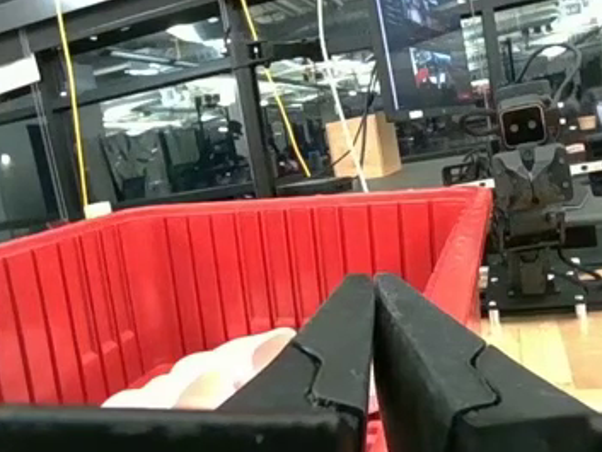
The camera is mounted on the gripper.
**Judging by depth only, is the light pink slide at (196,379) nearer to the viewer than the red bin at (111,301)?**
Yep

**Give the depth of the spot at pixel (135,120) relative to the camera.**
383.4 cm

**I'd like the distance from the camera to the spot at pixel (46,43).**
356.6 cm

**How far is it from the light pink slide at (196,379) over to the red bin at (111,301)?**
18.4 cm

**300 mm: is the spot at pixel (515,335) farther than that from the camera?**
Yep

